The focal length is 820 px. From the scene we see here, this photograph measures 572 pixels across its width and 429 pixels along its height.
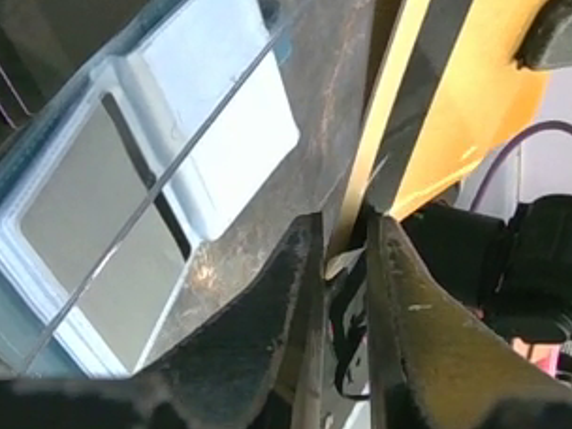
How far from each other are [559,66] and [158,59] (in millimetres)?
153

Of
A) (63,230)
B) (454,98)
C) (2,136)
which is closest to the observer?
(454,98)

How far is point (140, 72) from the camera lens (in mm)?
264

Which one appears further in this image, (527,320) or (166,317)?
(527,320)

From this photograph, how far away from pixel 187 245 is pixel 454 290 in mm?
247

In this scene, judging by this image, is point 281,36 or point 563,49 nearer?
point 563,49

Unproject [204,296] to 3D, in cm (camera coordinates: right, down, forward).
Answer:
(-3.4, 3.4, 35.7)

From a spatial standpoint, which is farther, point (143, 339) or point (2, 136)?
point (143, 339)

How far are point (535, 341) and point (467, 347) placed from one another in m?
0.425

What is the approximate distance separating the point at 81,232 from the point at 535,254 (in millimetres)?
312

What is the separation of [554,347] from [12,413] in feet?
1.614

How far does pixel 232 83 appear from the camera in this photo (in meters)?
0.302

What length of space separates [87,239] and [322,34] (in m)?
0.184

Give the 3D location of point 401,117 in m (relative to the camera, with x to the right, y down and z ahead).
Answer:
(0.019, -0.016, 0.133)

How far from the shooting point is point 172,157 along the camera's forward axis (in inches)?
11.41

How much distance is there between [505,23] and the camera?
13.5 centimetres

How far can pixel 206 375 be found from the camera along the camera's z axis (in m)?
0.080

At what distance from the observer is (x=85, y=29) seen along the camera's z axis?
0.238 m

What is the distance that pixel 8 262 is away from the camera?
0.233 meters

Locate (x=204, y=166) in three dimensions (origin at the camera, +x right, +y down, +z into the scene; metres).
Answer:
(-0.030, -0.018, 0.306)

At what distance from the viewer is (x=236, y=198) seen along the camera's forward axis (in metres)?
0.330

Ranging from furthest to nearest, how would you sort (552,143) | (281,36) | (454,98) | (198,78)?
(552,143)
(281,36)
(198,78)
(454,98)

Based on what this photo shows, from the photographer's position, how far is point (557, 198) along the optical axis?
19.79 inches
